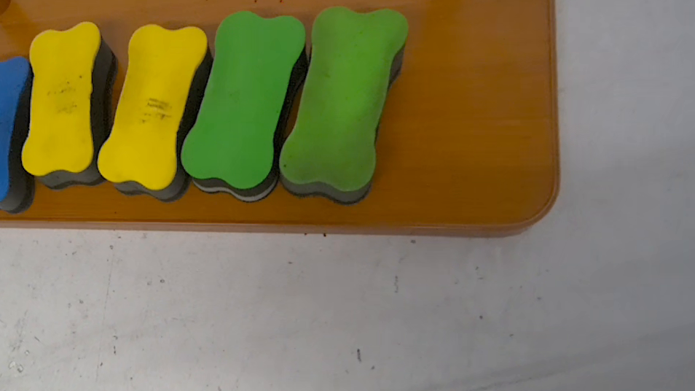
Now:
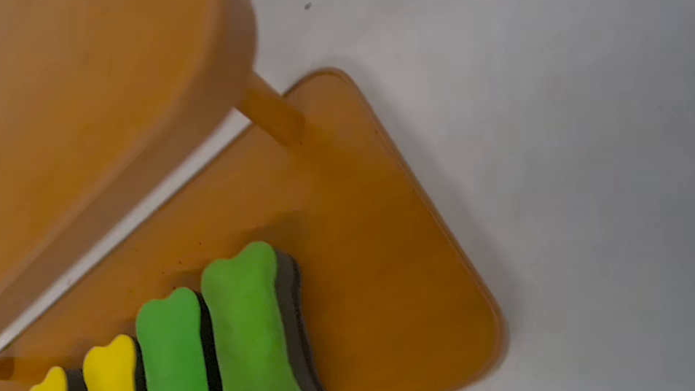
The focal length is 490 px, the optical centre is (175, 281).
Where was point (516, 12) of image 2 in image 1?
out of view
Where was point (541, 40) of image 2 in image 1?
out of view
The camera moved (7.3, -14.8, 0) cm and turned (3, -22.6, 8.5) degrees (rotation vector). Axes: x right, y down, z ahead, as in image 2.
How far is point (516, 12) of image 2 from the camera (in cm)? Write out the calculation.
Same point in image 1: out of view, so can't triangulate
Depth ≈ 18.0 cm
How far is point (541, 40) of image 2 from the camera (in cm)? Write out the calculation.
Same point in image 1: out of view, so can't triangulate
Depth ≈ 17.3 cm
